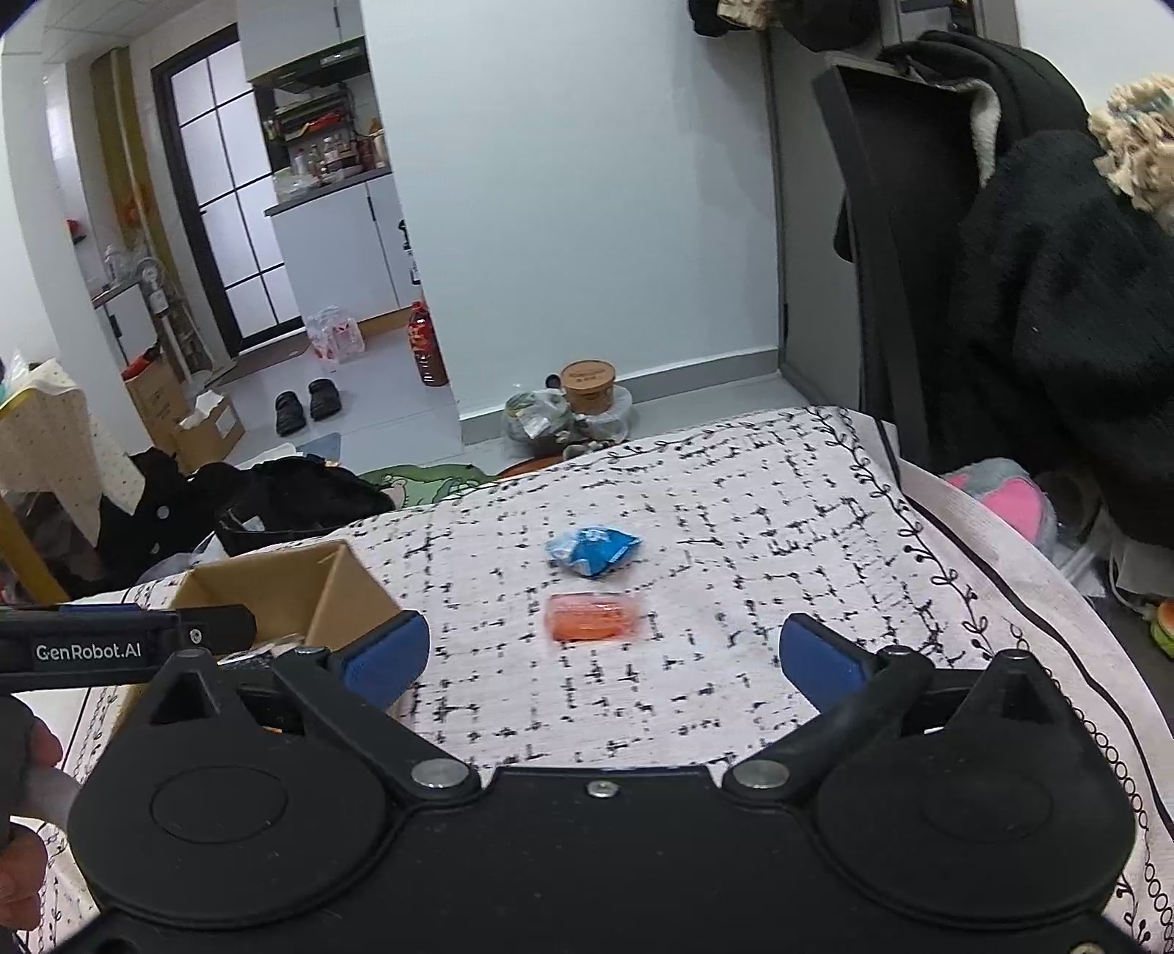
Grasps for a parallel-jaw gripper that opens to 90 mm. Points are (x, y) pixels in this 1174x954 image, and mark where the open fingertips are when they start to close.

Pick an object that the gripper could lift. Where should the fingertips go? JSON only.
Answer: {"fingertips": [[533, 630], [656, 607]]}

